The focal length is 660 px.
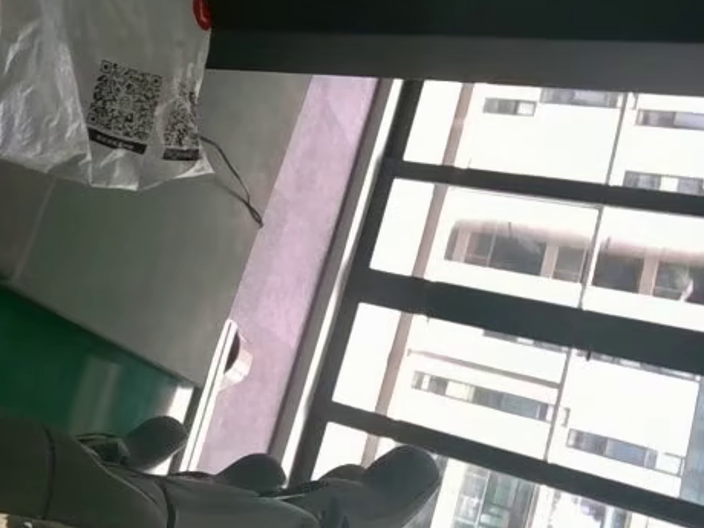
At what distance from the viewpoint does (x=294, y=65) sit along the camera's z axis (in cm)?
34.4

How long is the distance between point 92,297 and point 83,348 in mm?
42

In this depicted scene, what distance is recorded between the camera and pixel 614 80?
0.996 feet

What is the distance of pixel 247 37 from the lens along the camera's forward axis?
0.334 metres

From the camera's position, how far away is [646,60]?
29.0 cm

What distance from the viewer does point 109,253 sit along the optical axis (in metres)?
0.472

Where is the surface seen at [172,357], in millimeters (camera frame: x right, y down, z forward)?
(-165, 85, 584)

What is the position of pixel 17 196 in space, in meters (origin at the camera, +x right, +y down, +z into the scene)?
(-0.189, -0.039, 0.353)

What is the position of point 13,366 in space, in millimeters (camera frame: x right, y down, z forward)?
(-227, 68, 412)

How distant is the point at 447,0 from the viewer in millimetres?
308

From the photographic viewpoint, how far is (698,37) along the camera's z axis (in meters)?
0.276

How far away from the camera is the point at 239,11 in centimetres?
33.5

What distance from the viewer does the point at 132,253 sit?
0.500m
